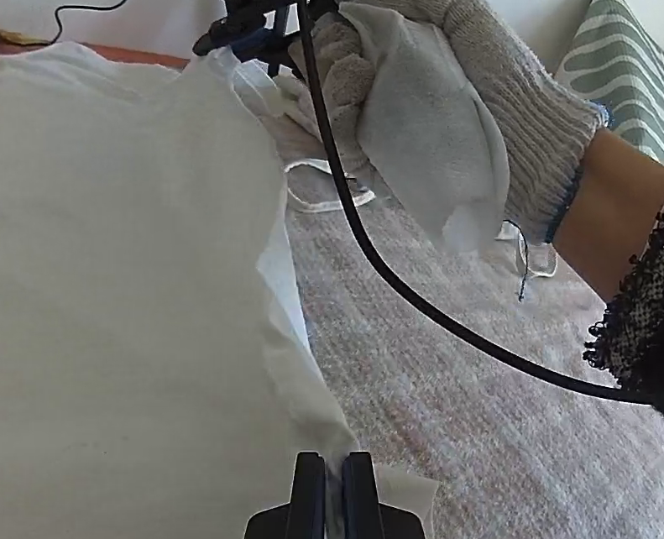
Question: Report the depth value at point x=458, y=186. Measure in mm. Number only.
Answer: 189

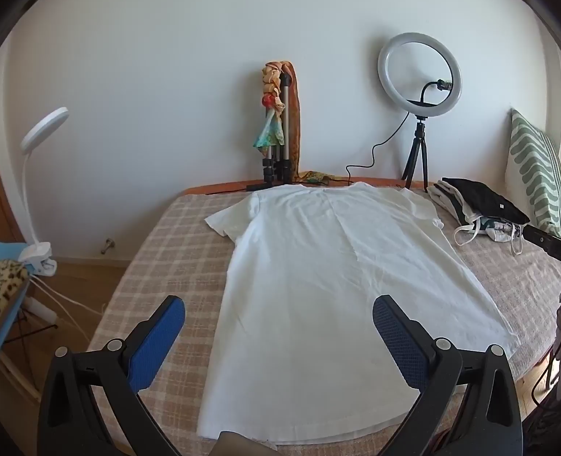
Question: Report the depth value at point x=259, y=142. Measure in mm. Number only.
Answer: 512

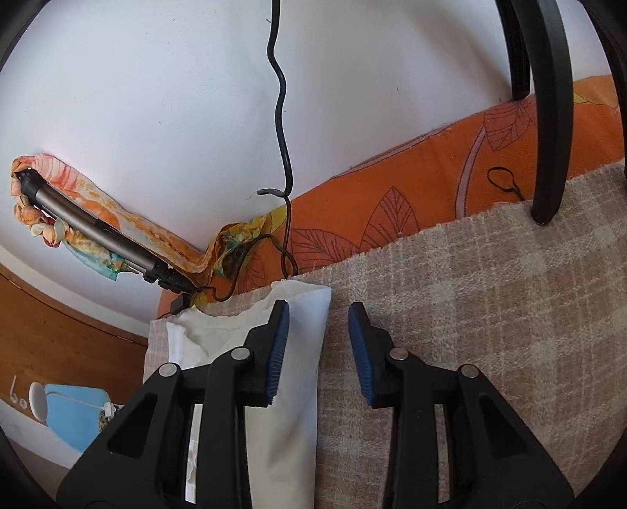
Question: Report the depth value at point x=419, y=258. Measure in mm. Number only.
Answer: 113

